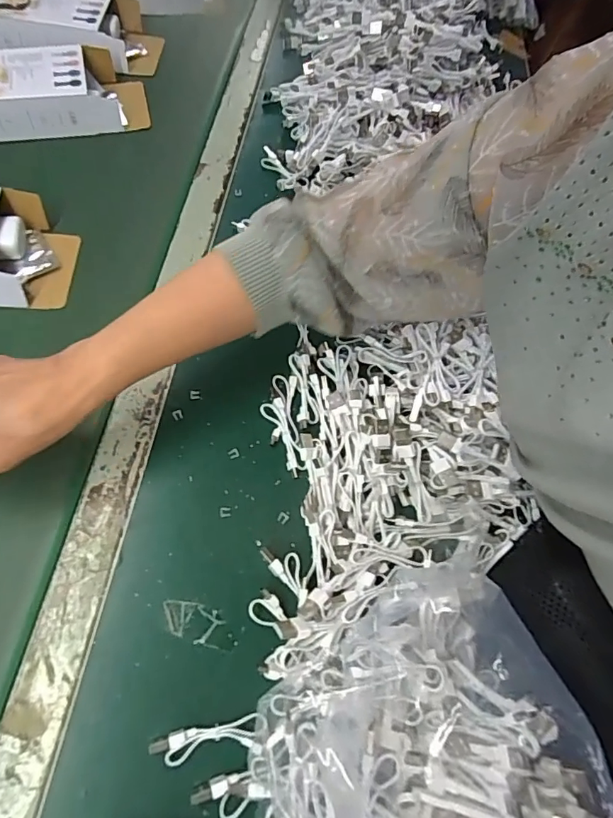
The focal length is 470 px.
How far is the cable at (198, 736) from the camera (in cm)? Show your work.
Edges: (149, 753), (255, 727)
Physical size ~ 6.9 cm
Size in pixels = sqrt((255 - 149)**2 + (753 - 727)**2) = 109 px
Distance from the camera = focal length * physical size / size in pixels = 470 * 6.9 / 109 = 29.8 cm
